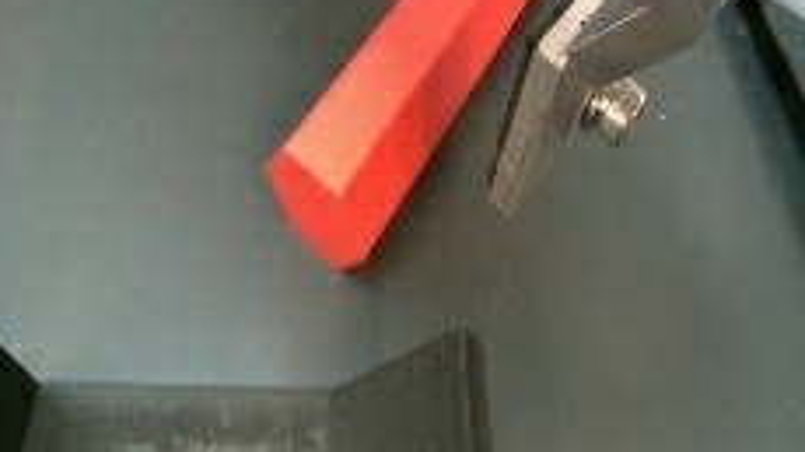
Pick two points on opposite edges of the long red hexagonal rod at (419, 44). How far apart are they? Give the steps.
True size: about 3.0 cm
Edge pixels: (385, 22), (473, 80)
Size in pixels = sqrt((473 - 385)^2 + (80 - 22)^2) = 105 px
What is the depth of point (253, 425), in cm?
12.7
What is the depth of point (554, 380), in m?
0.141
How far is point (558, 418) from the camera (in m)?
0.136
